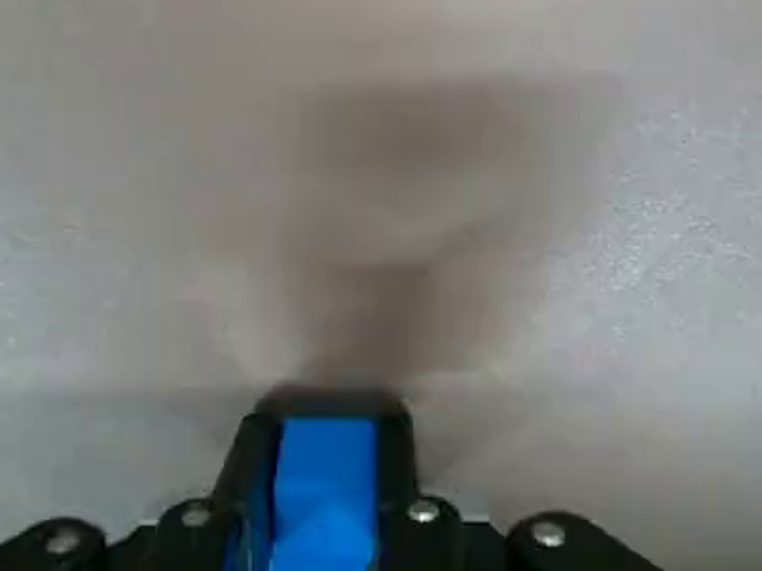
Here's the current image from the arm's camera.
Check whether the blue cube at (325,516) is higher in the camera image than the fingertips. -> No.
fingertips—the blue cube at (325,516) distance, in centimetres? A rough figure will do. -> 3 cm from the fingertips.
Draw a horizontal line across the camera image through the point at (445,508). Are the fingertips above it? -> Yes.
